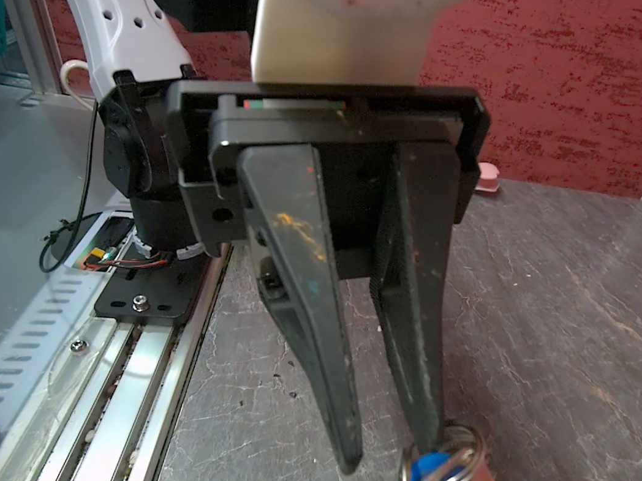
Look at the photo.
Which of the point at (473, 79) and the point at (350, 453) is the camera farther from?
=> the point at (473, 79)
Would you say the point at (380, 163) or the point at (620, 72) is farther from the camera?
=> the point at (620, 72)
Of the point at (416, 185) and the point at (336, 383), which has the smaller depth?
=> the point at (336, 383)
